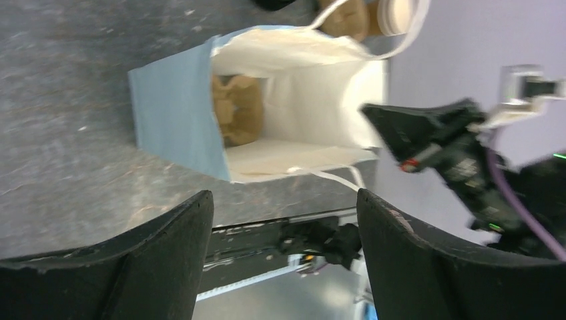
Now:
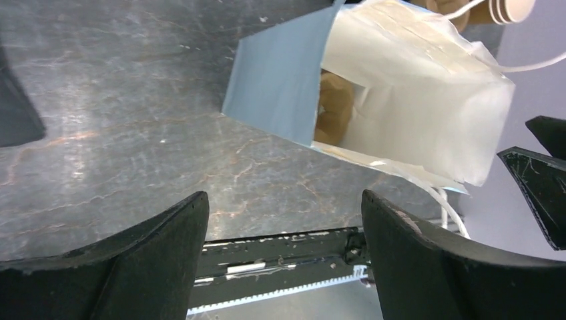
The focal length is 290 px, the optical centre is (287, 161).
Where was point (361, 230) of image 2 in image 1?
[292, 221]
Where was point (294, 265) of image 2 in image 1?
[231, 260]
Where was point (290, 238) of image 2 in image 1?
[225, 231]
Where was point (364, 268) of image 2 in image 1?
[300, 258]
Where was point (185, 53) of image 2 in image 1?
[106, 37]
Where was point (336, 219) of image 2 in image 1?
[269, 210]
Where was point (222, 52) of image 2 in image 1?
[147, 40]
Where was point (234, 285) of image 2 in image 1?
hidden
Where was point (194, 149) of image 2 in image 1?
[119, 138]
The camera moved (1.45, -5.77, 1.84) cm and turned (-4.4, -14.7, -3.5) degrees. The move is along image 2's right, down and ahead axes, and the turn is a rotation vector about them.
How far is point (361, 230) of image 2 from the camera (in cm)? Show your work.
Match in image 1: (292, 221)
Lens distortion: small
Without the rotation = (292, 221) rotated by (4.4, 14.7, 3.5) degrees = (365, 202)
Parallax in y = 202 − 230 = -28 px
Pixels from centre = 202 − 161 = 41 px
Depth = (focal length × move down − pixels from centre × move ahead) ÷ parallax = (290 × (-5.77) − 41 × 1.84) ÷ (-28) = (-1673.3 − 75.44) ÷ (-28) = -1748.74 ÷ (-28) = 62.5 cm
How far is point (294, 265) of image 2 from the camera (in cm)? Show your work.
Match in image 1: (231, 260)
Lens distortion: small
Without the rotation = (231, 260) rotated by (4.4, 14.7, 3.5) degrees = (301, 233)
Parallax in y = 233 − 265 = -32 px
Pixels from centre = 233 − 161 = 72 px
Depth = (focal length × move down − pixels from centre × move ahead) ÷ parallax = (290 × (-5.77) − 72 × 1.84) ÷ (-32) = (-1673.3 − 132.48) ÷ (-32) = -1805.78 ÷ (-32) = 56.4 cm
